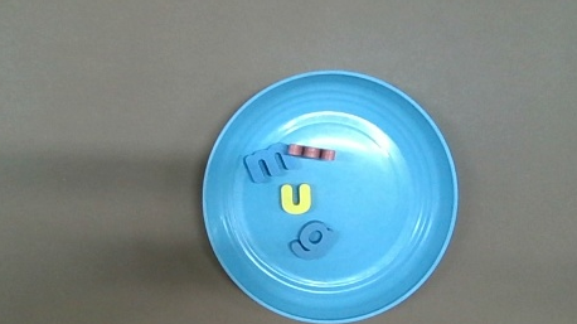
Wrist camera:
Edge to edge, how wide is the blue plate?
Maybe 197 mm.

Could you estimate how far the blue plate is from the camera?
397 mm.

